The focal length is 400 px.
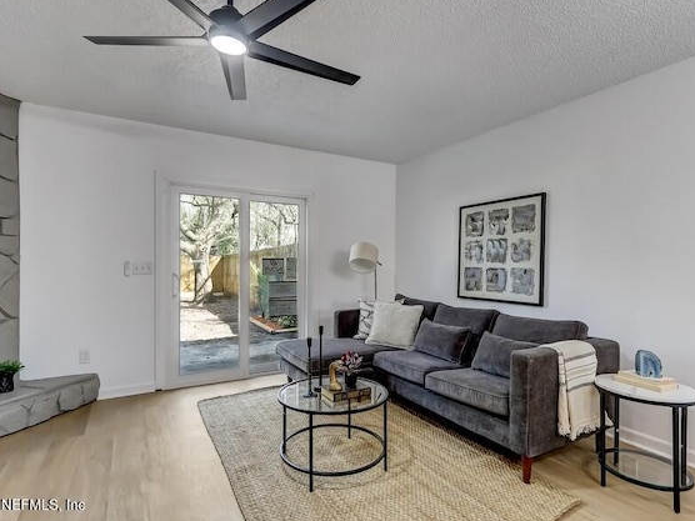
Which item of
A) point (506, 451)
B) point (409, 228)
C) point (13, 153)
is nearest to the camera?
point (506, 451)

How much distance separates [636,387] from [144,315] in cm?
385

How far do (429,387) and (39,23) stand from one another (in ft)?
10.7

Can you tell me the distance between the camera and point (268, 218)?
175 inches

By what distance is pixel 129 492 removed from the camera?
2.13m

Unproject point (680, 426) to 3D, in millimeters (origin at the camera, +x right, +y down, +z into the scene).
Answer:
(1981, 988, 2355)

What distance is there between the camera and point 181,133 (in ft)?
12.9

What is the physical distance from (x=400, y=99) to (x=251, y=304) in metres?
2.55

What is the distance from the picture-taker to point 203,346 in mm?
4093

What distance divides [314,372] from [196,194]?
2.16 metres

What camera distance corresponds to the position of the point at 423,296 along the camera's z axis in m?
4.69

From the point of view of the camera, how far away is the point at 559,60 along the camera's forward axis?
2.55 metres

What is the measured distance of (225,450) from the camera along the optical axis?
2593 millimetres

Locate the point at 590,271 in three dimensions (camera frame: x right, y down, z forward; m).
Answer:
(1.85, 0.09, 3.02)

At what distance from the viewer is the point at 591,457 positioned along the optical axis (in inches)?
99.5

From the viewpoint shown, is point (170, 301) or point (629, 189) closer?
point (629, 189)

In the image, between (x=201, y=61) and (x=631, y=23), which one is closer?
(x=631, y=23)

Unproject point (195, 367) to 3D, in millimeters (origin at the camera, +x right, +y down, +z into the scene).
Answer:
(-1536, 1088, 4046)

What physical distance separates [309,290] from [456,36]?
3024mm

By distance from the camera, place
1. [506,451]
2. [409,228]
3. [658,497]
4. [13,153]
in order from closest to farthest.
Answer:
1. [658,497]
2. [506,451]
3. [13,153]
4. [409,228]

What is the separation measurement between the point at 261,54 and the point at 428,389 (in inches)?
93.8

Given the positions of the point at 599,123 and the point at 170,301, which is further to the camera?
the point at 170,301

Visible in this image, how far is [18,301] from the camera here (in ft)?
10.7
